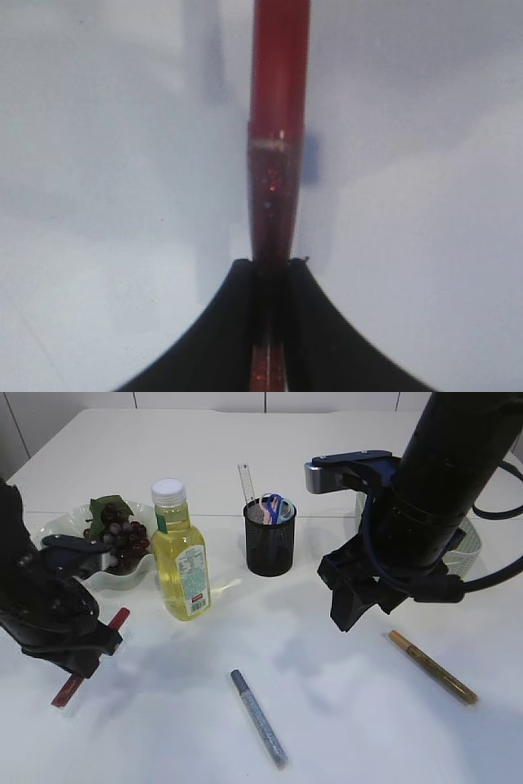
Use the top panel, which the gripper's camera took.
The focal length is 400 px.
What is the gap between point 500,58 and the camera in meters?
0.16

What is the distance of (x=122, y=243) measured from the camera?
0.17 metres

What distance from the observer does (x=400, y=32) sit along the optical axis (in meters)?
0.15

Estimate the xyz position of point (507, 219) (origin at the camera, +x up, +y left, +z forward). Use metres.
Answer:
(-0.016, -0.105, 0.175)

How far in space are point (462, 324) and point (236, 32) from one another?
163 mm

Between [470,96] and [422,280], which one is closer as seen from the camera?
[470,96]

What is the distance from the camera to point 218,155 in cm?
16.2

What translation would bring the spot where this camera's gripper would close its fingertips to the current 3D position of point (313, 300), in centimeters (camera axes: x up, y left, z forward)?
(0.5, -1.0, -2.7)

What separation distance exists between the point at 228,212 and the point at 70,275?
73 millimetres

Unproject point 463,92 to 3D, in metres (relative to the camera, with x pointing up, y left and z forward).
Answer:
(0.035, -0.079, 0.160)

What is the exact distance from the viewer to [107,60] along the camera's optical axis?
151 millimetres

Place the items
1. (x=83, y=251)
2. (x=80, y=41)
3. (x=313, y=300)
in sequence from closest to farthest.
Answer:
(x=313, y=300) → (x=80, y=41) → (x=83, y=251)

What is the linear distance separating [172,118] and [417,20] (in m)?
0.10

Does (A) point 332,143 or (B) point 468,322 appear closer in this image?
(A) point 332,143

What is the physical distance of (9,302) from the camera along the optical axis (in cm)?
17.5

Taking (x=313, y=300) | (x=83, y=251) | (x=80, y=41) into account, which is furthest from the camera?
(x=83, y=251)

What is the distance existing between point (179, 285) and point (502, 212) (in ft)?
0.47

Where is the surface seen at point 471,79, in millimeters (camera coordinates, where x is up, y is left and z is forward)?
(41, -82, 158)

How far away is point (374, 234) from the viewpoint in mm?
174

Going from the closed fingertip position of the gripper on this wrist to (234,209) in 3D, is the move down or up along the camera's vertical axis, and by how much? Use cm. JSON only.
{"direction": "up", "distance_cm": 2.0}

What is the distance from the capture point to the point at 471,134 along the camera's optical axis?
0.16 m

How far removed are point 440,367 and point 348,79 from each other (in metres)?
0.14

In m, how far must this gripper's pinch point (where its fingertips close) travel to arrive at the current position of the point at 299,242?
0.06

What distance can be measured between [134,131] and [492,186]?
0.490 ft

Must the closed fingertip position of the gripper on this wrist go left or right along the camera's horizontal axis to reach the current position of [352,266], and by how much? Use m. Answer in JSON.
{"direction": "right", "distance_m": 0.038}

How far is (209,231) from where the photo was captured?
170 mm

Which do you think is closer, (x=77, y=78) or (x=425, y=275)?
(x=77, y=78)
